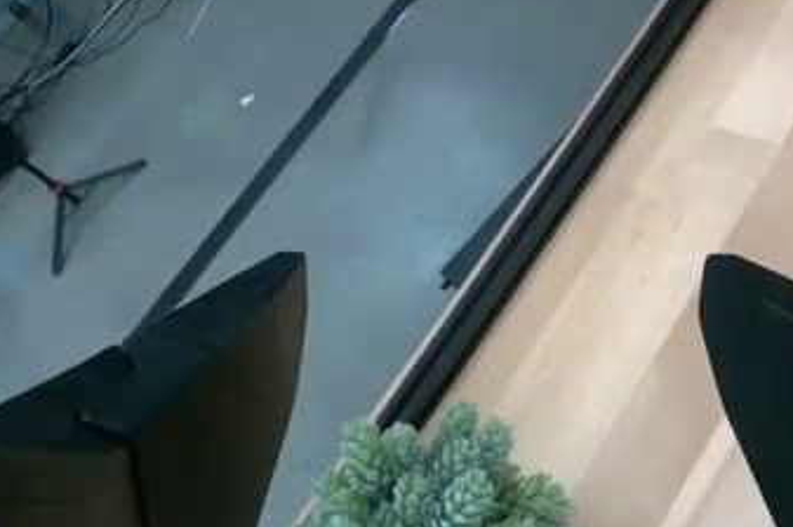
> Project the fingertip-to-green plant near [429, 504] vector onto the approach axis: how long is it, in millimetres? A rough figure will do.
roughly 149 mm
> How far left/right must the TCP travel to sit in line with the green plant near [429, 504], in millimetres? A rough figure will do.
left by 4 mm
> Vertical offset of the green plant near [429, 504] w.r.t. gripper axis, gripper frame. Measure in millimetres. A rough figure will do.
down by 187 mm
